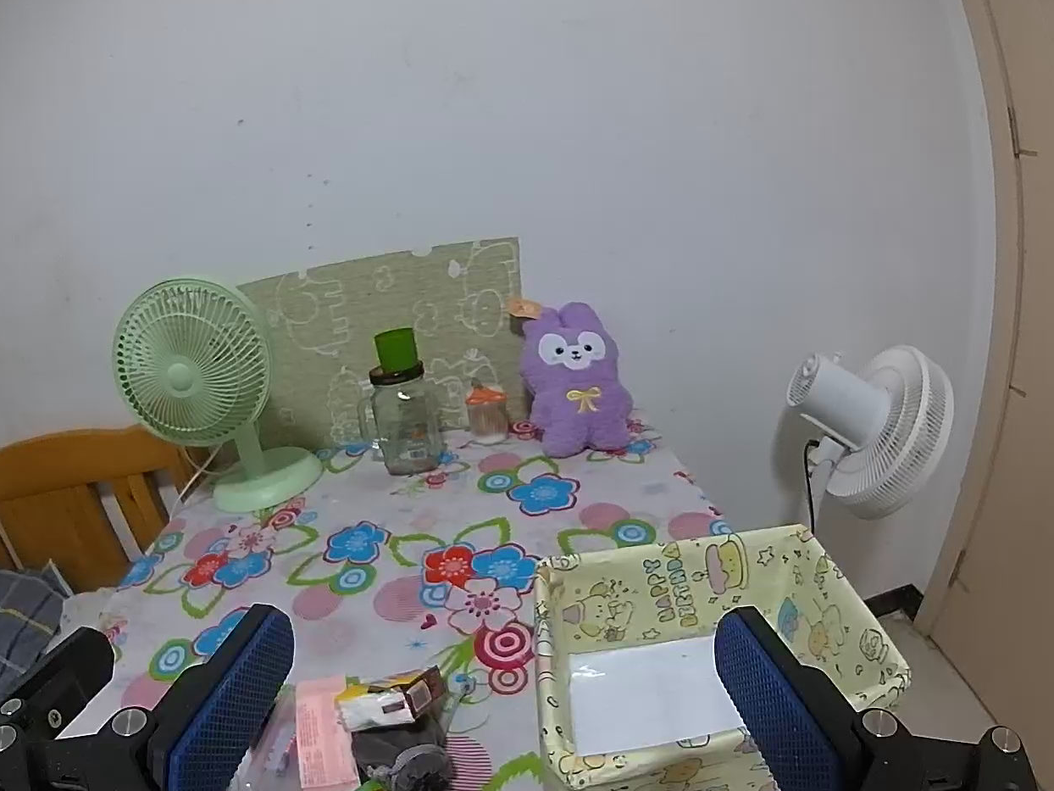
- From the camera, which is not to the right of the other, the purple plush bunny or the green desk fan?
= the green desk fan
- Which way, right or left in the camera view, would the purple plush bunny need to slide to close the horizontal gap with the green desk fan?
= left
